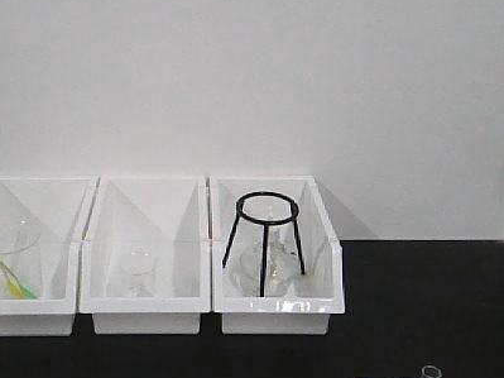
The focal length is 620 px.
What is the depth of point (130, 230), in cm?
94.1
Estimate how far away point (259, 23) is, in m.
0.825
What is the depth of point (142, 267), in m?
0.883
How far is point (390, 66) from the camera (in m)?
0.854
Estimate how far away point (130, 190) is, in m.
0.914
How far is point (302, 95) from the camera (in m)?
0.864
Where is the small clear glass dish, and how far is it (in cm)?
(135, 269), 87.4 cm
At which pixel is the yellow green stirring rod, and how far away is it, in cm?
(13, 285), 83.7 cm
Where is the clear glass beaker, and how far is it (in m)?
(15, 239), 0.925 m
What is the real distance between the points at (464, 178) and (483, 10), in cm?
24.9
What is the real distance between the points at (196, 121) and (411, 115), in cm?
30.6
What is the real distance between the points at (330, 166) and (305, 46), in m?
0.183
